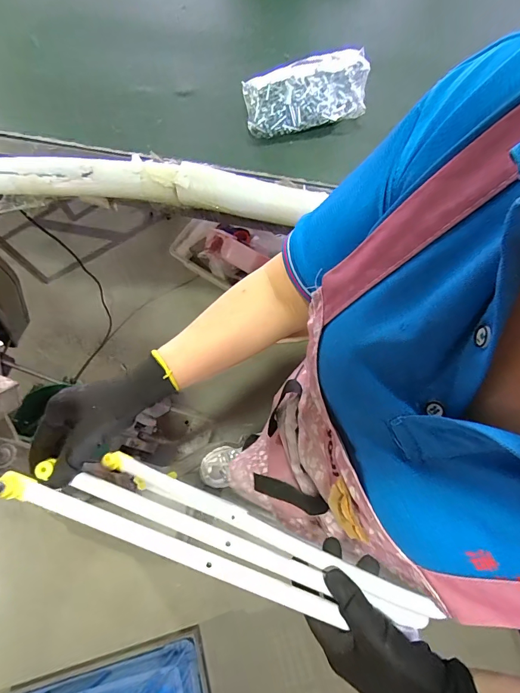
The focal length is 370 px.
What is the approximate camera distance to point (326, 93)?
31.35 inches

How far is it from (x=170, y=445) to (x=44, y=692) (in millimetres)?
744

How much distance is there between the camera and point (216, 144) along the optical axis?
0.877m

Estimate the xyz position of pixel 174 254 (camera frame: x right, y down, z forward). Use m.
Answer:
(-0.409, -0.440, 1.747)

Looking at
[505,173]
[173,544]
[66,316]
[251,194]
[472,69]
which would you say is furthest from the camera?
[66,316]

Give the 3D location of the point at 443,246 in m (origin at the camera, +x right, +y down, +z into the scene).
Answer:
(0.104, -0.057, 0.206)

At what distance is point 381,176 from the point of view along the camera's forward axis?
0.264 m

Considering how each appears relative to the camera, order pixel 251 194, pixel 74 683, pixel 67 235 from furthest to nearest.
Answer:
1. pixel 67 235
2. pixel 74 683
3. pixel 251 194

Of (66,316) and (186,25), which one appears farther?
(66,316)

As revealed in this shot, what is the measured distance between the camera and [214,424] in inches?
53.76

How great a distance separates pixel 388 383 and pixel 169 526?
10.61 inches

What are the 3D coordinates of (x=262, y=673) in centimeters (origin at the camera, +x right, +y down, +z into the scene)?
(0.7, 112.1, 125.3)

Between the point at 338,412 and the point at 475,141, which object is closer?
the point at 475,141

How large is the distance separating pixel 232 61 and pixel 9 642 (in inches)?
83.66

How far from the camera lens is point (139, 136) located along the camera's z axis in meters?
0.873

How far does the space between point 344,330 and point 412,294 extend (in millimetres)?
50

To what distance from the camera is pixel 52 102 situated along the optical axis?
95.4 centimetres

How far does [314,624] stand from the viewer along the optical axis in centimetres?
31.9

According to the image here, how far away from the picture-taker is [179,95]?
0.895 m

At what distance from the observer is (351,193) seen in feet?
0.983

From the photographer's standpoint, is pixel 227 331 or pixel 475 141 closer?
pixel 475 141

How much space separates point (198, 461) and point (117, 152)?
95.4 centimetres

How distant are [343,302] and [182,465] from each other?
113.5cm
